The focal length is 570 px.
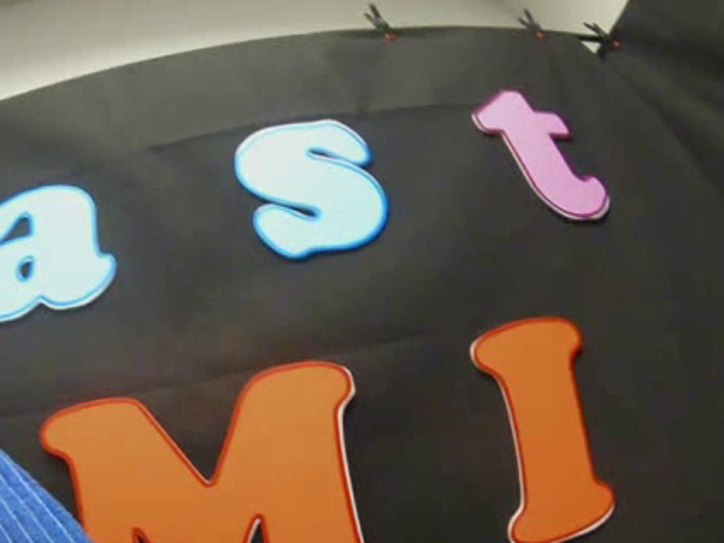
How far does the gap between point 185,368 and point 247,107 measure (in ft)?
1.707

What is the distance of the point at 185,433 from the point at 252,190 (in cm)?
40.6

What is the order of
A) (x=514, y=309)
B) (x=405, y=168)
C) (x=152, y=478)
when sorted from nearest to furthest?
(x=152, y=478) → (x=514, y=309) → (x=405, y=168)

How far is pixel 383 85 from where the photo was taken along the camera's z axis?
0.958 meters

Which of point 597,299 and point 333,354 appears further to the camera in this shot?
point 597,299

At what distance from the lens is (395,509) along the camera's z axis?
1.929 ft

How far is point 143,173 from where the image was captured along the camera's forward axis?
79.7 cm

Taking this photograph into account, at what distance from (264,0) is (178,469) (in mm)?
1504

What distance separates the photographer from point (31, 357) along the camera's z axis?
61.1 cm

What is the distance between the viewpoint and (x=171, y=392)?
61.4cm

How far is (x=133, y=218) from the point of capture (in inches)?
29.42

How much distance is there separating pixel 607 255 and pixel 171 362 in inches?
26.85

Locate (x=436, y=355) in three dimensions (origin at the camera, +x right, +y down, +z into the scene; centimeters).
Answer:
(9.8, 11.5, 69.3)

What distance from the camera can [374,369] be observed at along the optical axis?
0.670 meters

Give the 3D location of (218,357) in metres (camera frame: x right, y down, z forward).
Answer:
(-0.175, 0.119, 0.647)

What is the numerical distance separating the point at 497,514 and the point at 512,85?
841mm

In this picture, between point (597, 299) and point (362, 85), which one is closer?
point (597, 299)

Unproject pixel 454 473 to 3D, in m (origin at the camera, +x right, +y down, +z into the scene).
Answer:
(0.125, 0.259, 0.621)

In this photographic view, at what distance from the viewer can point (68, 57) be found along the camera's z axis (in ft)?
4.531

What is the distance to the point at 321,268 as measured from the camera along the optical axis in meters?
0.735

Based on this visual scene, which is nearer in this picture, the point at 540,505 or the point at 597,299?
the point at 540,505

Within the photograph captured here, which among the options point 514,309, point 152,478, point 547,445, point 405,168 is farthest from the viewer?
point 405,168

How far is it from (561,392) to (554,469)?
0.113 meters
